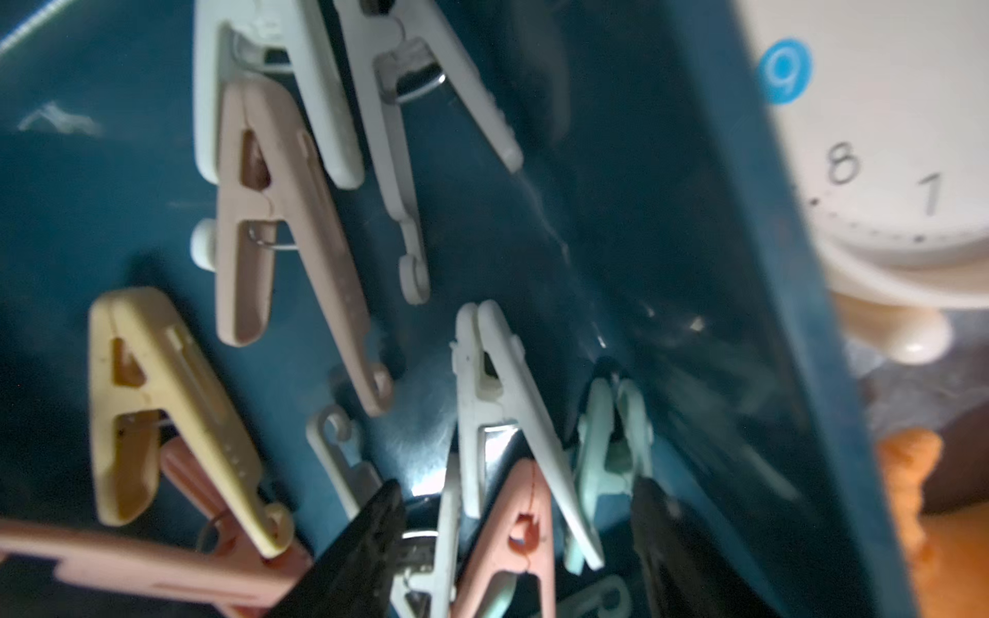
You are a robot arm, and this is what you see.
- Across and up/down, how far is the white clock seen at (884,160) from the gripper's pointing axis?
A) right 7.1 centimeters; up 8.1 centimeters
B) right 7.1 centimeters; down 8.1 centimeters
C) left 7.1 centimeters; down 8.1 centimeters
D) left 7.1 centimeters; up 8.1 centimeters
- A
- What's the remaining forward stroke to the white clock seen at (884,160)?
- 0.9 centimeters
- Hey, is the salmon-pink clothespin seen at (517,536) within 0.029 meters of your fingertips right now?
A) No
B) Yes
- B
